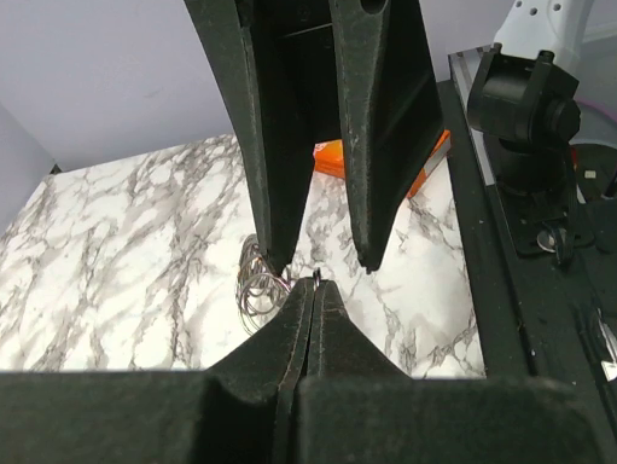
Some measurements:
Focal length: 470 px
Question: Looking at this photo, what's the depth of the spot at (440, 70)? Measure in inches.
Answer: 28.7 inches

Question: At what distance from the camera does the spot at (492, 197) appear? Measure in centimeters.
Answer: 50.2 centimeters

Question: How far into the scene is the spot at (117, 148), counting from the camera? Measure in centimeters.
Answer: 89.3 centimeters

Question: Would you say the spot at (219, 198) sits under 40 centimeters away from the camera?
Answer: No

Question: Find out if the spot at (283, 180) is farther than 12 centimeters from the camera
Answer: Yes

